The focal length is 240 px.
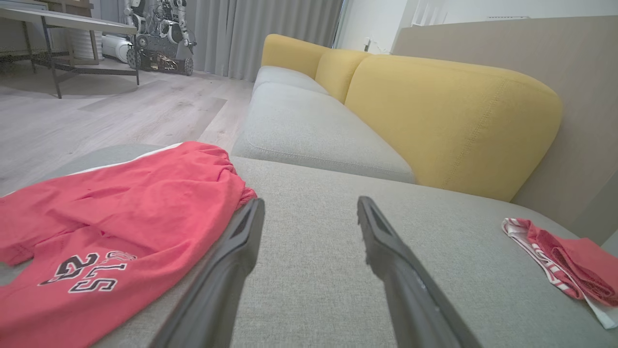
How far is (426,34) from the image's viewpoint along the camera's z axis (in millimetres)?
1374

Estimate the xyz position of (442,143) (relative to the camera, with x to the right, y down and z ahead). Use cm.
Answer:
(40.2, -12.4, 71.1)

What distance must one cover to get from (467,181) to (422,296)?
76.5 cm

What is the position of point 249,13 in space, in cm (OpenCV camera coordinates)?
(-79.7, -227.0, 307.6)

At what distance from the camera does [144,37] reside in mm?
2499

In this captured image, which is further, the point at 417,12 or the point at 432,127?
the point at 417,12

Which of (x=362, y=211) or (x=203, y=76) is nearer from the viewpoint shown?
(x=362, y=211)

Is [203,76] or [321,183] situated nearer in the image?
[321,183]

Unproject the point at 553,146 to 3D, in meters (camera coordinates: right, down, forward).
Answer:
(0.742, -0.116, 0.689)

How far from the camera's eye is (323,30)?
10.801 feet

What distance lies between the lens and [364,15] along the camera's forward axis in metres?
2.33

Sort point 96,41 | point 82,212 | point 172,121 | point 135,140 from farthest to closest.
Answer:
point 96,41
point 172,121
point 135,140
point 82,212

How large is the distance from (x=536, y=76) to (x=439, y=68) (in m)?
0.32

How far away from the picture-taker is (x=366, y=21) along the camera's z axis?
226.0cm

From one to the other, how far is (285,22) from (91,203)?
12.137 feet

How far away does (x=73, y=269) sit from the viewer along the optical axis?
172 mm

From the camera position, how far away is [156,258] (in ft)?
0.62

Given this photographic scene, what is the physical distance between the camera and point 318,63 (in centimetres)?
260.1

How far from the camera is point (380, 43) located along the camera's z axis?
193.0 centimetres

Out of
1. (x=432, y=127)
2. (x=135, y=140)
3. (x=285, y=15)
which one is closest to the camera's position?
(x=432, y=127)

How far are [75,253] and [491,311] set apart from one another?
1.352 feet

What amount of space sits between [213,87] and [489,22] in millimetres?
2476

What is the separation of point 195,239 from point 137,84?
2.46 m
